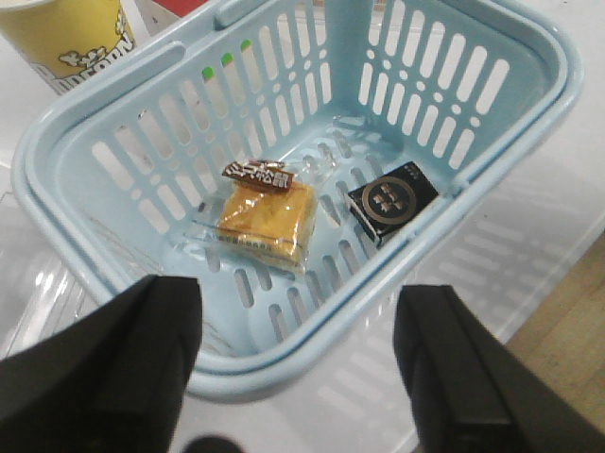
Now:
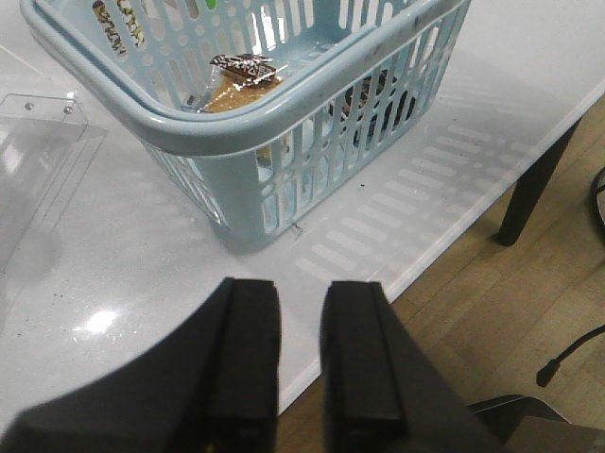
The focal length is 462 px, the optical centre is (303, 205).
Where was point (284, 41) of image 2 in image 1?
[299, 123]
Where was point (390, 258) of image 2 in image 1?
hidden
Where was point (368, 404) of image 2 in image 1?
on the gripper
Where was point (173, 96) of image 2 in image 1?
[184, 202]
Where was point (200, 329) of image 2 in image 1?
on the gripper
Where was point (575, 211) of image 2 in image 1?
hidden
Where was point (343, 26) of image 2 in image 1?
[364, 103]
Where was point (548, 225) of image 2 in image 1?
hidden
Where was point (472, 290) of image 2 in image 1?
hidden
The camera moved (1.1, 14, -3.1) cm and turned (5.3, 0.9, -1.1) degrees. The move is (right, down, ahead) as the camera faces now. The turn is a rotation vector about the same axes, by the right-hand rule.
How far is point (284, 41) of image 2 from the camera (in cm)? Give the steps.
Match in image 1: (299, 123)
Lens distortion: small
Without the rotation = (299, 123) rotated by (-5.3, -0.9, 1.1) degrees = (293, 166)
Shift in y = 166 − 41 = 125 px
Pixels from centre = 166 − 205 = -39 px
Depth = (focal length × move down − pixels from centre × move ahead) / shift = (462 × 14 − (-39) × (-3.1)) / 125 = (6468 − 120.9) / 125 = 6347.1 / 125 = 50.8 cm
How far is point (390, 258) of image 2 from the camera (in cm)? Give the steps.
Match in image 1: hidden, so can't triangulate
Depth ≈ 39.1 cm
